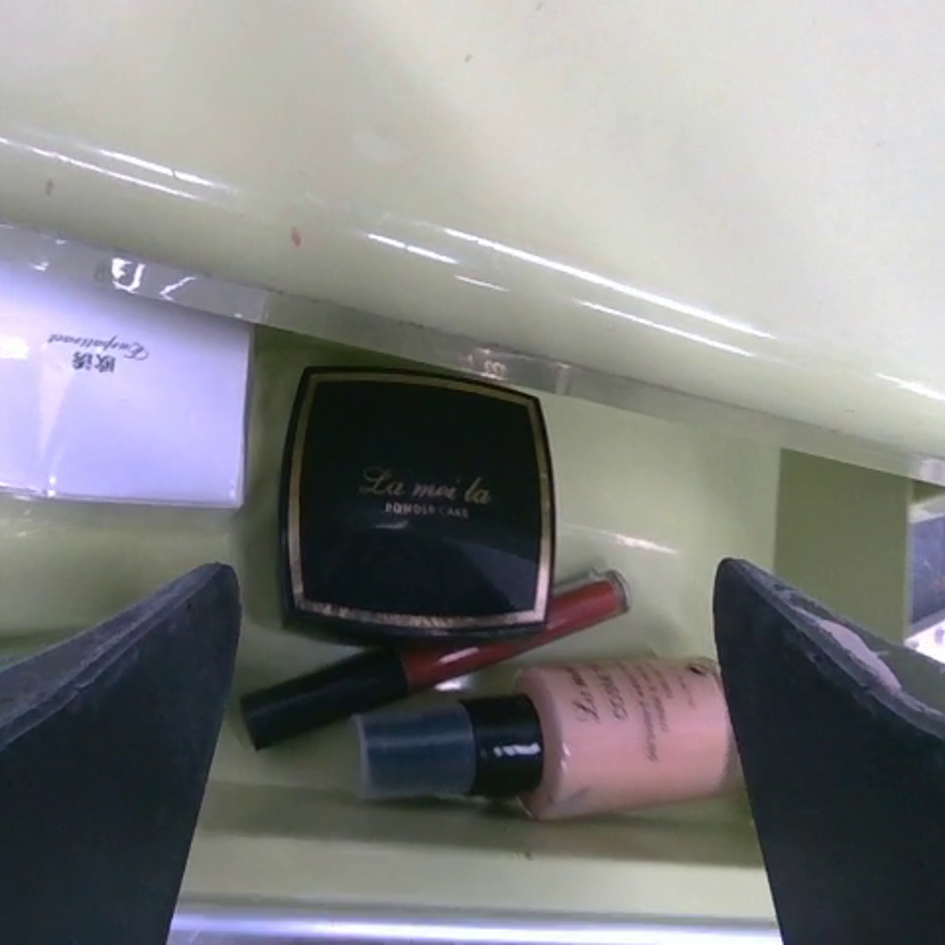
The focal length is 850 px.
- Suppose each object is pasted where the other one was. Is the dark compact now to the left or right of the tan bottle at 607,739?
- right
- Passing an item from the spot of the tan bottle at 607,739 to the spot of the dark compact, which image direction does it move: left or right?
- left
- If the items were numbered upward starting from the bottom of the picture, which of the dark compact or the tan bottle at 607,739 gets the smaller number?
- the tan bottle
